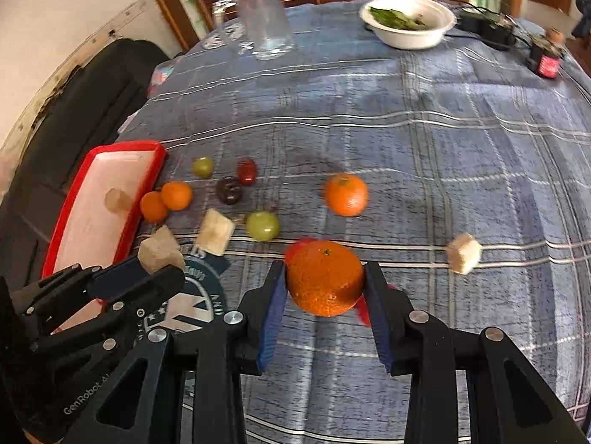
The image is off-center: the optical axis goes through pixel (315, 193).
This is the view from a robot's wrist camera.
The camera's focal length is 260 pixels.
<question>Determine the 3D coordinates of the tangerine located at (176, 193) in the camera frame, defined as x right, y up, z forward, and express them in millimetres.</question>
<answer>(-157, 8, 248)</answer>
